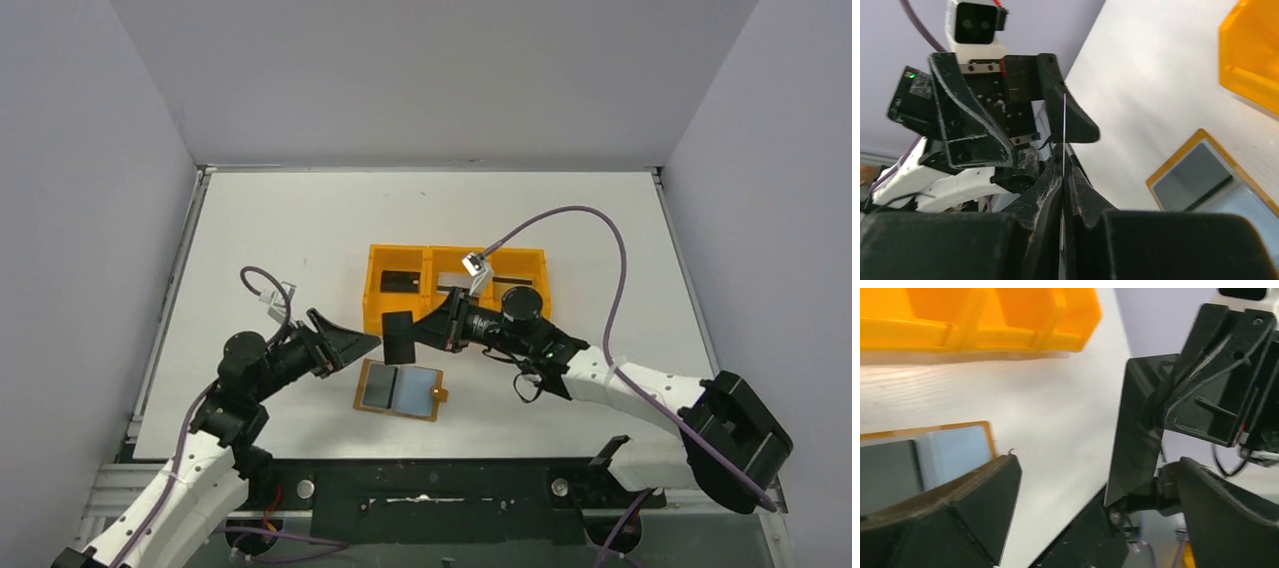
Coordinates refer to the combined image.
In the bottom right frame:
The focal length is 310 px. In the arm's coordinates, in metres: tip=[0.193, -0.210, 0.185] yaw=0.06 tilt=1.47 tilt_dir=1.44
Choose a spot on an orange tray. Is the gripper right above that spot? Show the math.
Orange tray: at (884, 333)
Spot straight below the gripper: (881, 500)
Offset right in the image ≈ -0.053 m
Offset up in the image ≈ 0.098 m
Image right, in the arm's axes = (cos(yaw), sin(yaw)) = (cos(0.06), sin(0.06)) = (0.998, 0.060)
Image up, in the arm's axes = (-sin(yaw), cos(yaw)) = (-0.060, 0.998)
Move = offset right × image right + offset up × image up = -0.053 × (0.998, 0.060) + 0.098 × (-0.060, 0.998) = (-0.059, 0.095) m
Goal = tip + move = (0.193, -0.210) + (-0.059, 0.095) = (0.134, -0.115) m
Length of the move = √((-0.059)² + 0.095²) = 0.112 m
Lined up (within 0.02 m)? 0.112 ≥ 0.02, so no
